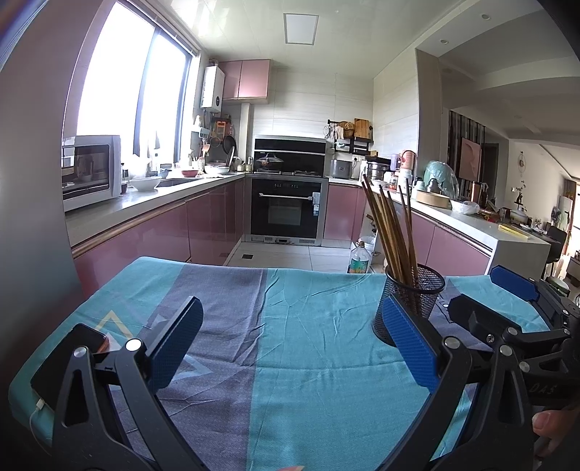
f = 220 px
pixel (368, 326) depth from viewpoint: 30.1 cm
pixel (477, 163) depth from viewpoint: 275.8 cm
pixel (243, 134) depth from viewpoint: 268.7 cm
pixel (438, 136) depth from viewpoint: 155.2 cm
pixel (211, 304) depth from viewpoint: 32.5 cm
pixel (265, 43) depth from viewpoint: 175.6 cm
